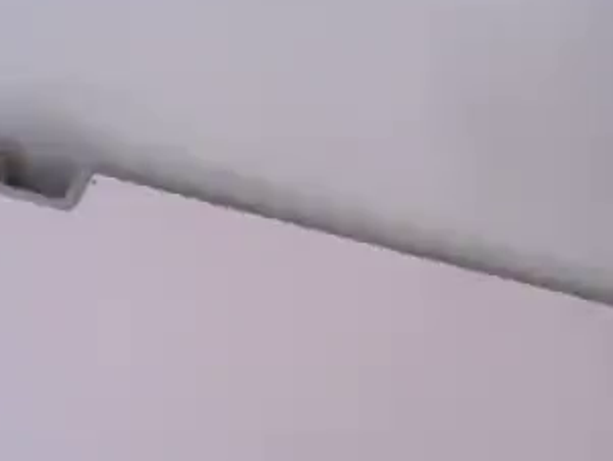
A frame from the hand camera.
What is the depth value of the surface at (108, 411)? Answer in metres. Its depth is about 0.427 m.
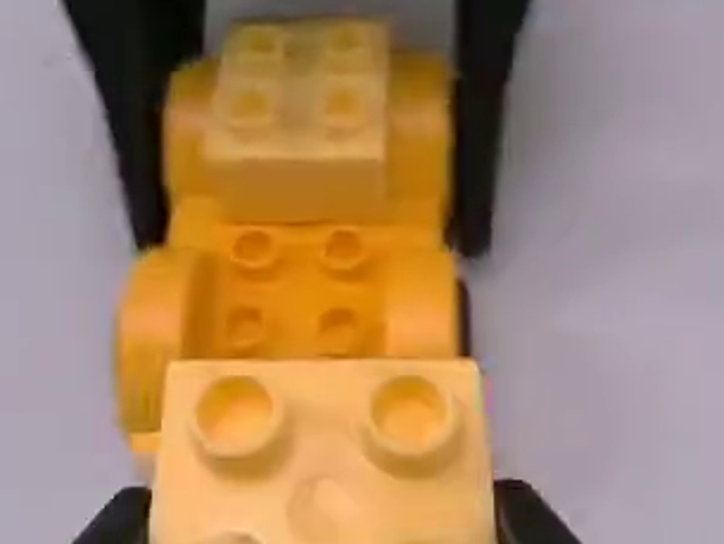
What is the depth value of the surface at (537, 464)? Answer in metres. Its depth is about 0.168 m.
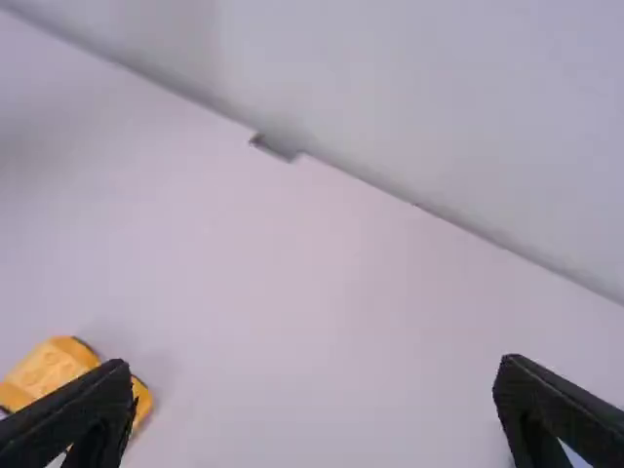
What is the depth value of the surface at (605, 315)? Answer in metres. Its depth is about 0.468 m.
